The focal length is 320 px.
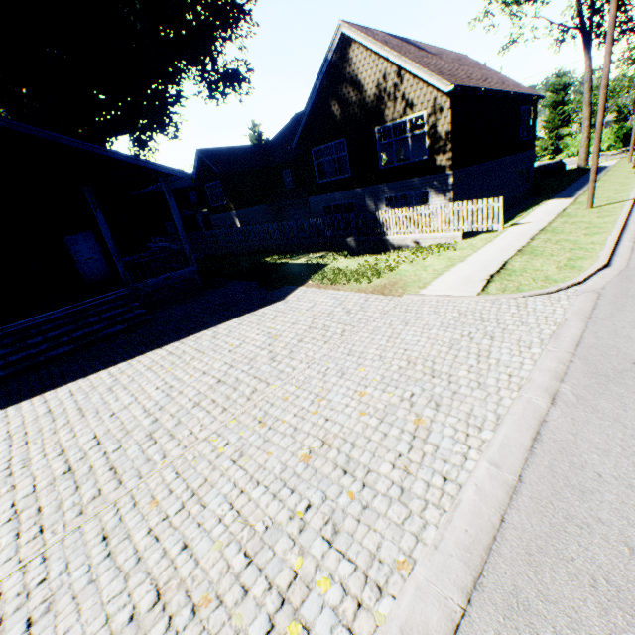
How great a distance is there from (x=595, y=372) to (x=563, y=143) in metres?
53.7

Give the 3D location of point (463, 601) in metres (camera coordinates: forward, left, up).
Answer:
(2.36, -1.09, -2.11)

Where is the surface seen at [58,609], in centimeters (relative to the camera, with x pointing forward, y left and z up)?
(285, 233, -262)

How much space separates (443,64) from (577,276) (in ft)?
53.0

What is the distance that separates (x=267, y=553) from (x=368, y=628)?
1029 mm

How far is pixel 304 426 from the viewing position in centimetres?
442

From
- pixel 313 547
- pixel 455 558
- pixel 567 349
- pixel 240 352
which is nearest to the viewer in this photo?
pixel 455 558

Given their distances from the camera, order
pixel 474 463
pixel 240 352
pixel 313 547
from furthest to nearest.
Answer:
pixel 240 352, pixel 474 463, pixel 313 547

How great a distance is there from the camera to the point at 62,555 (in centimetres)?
337

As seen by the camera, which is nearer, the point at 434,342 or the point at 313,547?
the point at 313,547

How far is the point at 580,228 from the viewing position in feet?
34.7

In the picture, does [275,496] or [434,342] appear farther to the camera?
[434,342]

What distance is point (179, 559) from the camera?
9.95 ft

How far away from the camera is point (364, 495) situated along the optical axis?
3258 mm

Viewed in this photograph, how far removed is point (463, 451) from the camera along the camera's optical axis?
139 inches

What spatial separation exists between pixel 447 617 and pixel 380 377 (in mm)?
3058

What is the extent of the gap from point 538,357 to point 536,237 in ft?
25.5

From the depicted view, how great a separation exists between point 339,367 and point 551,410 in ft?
10.0

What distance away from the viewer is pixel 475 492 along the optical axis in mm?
3096

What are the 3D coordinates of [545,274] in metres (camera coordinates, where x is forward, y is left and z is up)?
(7.60, -5.45, 1.03)

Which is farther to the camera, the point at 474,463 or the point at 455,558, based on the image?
the point at 474,463

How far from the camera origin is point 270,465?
153 inches

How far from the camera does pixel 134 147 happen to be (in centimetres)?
3525
